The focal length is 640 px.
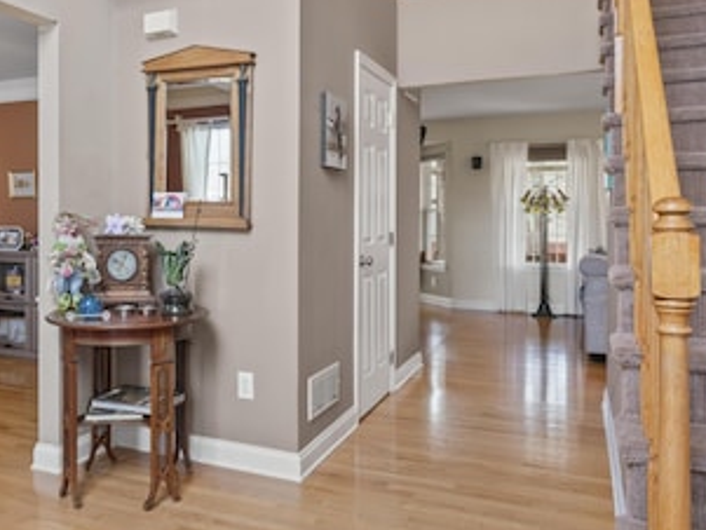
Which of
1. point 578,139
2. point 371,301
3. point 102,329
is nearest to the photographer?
point 102,329

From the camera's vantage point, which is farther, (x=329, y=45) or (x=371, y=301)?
(x=371, y=301)

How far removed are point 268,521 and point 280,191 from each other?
138 cm

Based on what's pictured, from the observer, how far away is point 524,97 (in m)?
6.26

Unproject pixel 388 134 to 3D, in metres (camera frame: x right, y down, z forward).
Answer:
(0.19, -0.84, 4.11)

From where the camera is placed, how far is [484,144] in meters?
8.23

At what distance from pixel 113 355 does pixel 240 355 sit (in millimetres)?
661

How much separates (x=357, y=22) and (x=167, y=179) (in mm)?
1380

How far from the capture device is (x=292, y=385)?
290cm

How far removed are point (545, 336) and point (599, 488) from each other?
3.73 m

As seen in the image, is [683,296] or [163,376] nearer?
[683,296]

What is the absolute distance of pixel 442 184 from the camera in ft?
28.2

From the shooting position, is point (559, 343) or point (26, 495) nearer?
point (26, 495)

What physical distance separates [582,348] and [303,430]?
147 inches

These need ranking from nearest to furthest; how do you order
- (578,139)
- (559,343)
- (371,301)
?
(371,301) < (559,343) < (578,139)

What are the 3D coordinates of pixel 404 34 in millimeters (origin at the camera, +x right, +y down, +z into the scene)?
(300, -1492, 4114)

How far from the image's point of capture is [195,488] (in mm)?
2767

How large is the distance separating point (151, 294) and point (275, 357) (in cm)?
64

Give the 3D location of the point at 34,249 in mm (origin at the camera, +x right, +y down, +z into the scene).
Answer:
(-2931, -137, 5453)

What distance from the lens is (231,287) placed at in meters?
2.97

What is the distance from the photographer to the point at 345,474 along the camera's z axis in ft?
9.89

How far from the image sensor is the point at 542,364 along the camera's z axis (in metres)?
5.36

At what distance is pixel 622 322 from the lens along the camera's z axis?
6.69ft
